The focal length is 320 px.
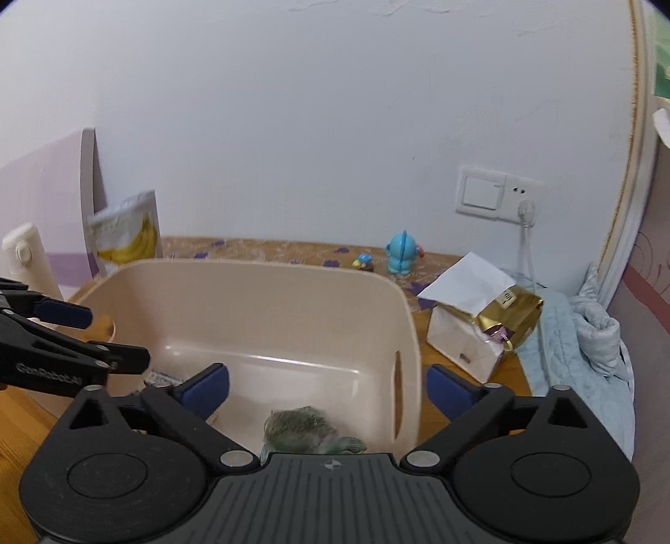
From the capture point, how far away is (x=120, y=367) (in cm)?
15.7

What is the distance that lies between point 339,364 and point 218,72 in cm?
53.8

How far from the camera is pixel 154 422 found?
0.070 metres

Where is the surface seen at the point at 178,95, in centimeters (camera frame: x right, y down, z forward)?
(-30.3, -35.2, 49.5)

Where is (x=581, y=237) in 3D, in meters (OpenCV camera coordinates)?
(0.535, -0.086, 0.531)

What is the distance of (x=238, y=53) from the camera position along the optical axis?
452mm

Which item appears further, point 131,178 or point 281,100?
point 131,178

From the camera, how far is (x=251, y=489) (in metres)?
0.045

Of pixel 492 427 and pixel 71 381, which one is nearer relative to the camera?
pixel 492 427

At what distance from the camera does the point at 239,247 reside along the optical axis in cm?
59.7

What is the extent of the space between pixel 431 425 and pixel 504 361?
0.119 m

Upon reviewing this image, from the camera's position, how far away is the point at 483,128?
47.2cm

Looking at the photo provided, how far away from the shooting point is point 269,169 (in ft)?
1.838

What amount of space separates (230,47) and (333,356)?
21.55 inches

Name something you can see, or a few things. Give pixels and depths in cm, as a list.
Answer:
- beige plastic tub [258, 300]: 31.3 cm
- blue cloth [580, 335]: 40.4 cm
- gold pouch [483, 313]: 31.8 cm

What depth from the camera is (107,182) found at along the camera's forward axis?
0.599 m

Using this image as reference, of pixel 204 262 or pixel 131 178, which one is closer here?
pixel 204 262

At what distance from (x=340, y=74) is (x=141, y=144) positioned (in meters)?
0.433
